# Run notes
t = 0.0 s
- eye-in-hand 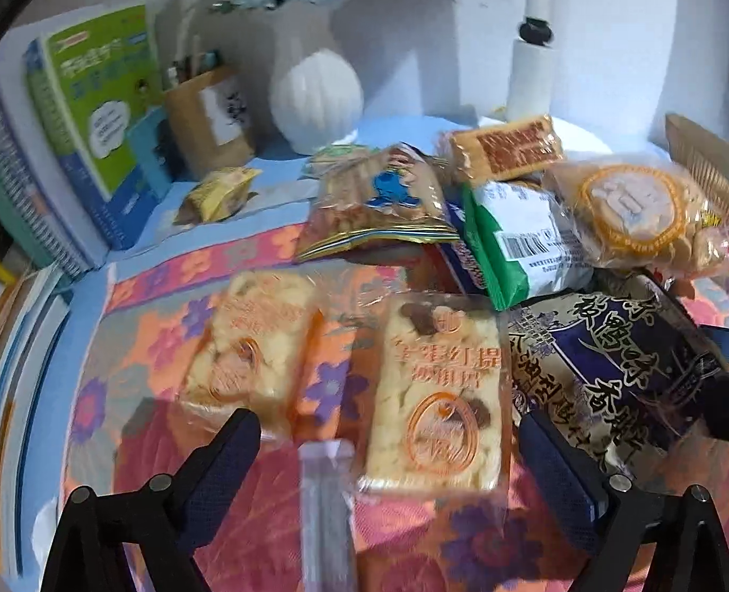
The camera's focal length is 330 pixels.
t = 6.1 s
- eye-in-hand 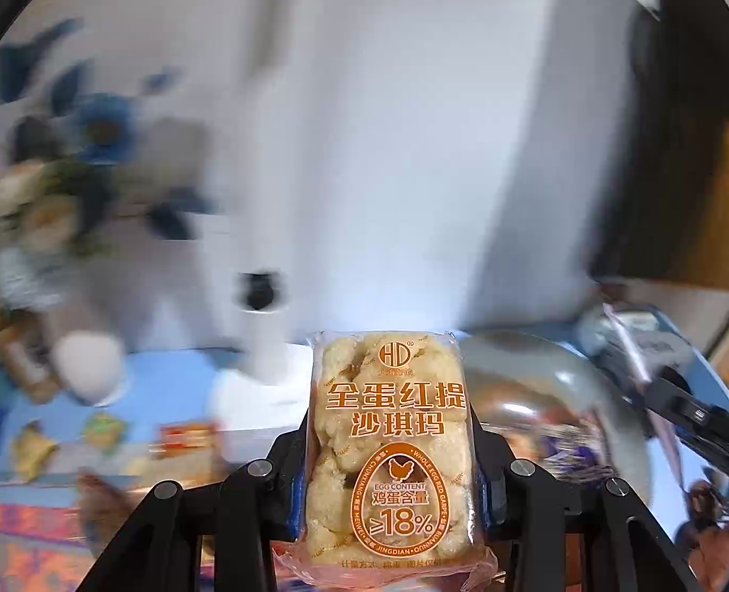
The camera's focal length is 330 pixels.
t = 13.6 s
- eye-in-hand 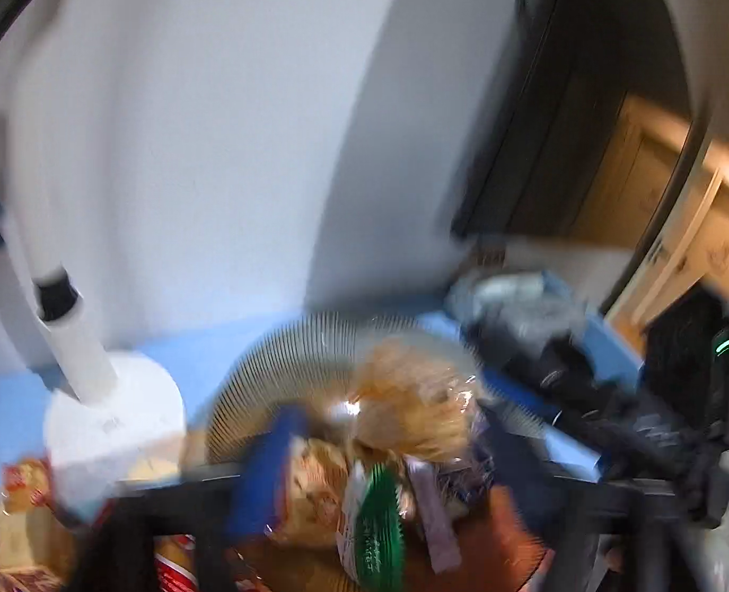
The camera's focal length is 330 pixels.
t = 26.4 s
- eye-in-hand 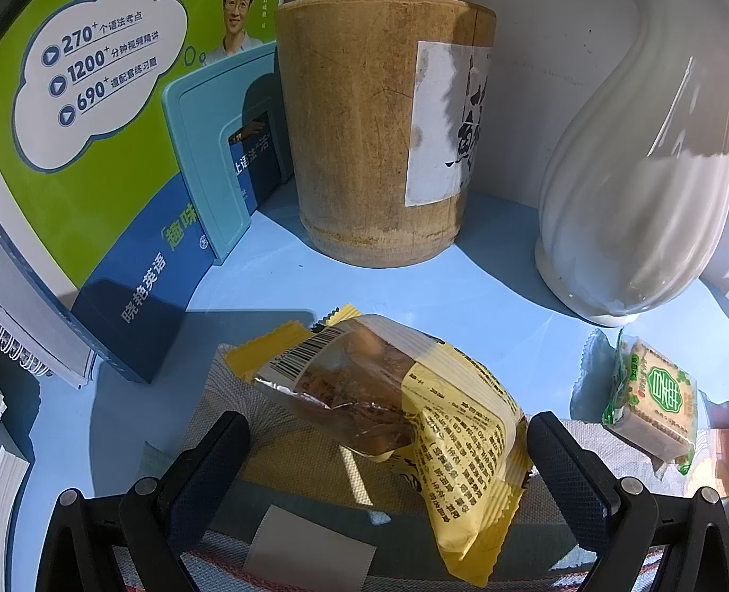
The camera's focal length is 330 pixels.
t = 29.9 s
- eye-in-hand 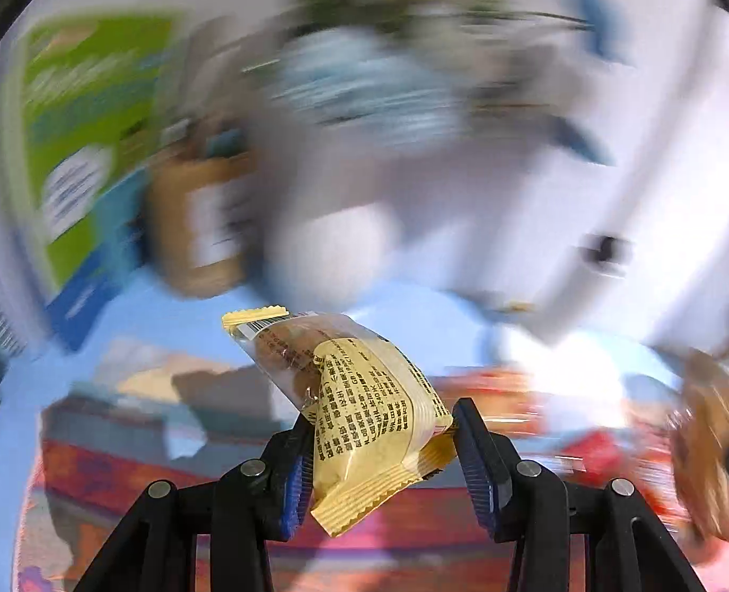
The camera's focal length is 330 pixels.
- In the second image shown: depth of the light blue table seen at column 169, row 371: 35.9 centimetres
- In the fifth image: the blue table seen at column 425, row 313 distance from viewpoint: 32.6 centimetres
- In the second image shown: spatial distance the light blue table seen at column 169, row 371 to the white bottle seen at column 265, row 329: 18.9 centimetres
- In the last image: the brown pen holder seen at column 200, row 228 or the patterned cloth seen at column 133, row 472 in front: the patterned cloth
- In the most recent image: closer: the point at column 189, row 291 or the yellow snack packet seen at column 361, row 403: the yellow snack packet seen at column 361, row 403
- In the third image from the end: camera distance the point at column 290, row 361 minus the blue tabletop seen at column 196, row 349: -7.2 centimetres
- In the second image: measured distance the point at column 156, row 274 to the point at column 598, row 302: 65.8 centimetres
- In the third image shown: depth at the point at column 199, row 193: 24.9 centimetres
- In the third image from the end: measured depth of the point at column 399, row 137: 31.2 centimetres
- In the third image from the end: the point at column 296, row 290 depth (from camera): 38.2 centimetres
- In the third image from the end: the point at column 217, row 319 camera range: 34.4 centimetres
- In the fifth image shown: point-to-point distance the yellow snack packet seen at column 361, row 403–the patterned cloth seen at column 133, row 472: 16.4 centimetres
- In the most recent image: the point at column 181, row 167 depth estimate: 21.6 centimetres
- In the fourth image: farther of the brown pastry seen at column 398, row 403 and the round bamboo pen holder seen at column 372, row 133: the round bamboo pen holder
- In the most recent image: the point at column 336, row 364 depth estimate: 9.8 centimetres
